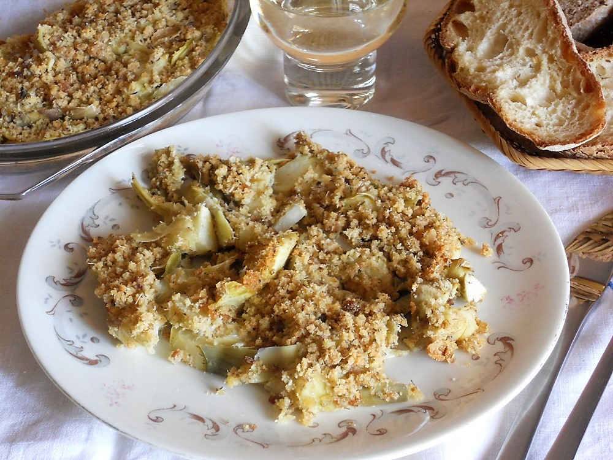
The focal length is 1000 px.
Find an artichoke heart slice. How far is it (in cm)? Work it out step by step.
Position in the image: (185, 233)
Edge pixels: (134, 238), (214, 230)
Apparent size = √((214 − 134)² + (238 − 230)²) = 80 px
Real size ≈ 3.8 cm
Depth = focal length × real size ÷ apparent size = 1000 × 3.8 ÷ 80 = 47.5 cm
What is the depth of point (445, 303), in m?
0.438
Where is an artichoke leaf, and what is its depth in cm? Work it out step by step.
Position in the image: (225, 357)
Edge pixels: (204, 360), (255, 354)
Apparent size = √((255 − 204)² + (360 − 354)²) = 51 px
Real size ≈ 2.3 cm
Depth = focal length × real size ÷ apparent size = 1000 × 2.3 ÷ 51 = 45.1 cm
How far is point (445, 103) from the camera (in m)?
0.583
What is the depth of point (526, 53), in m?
0.544
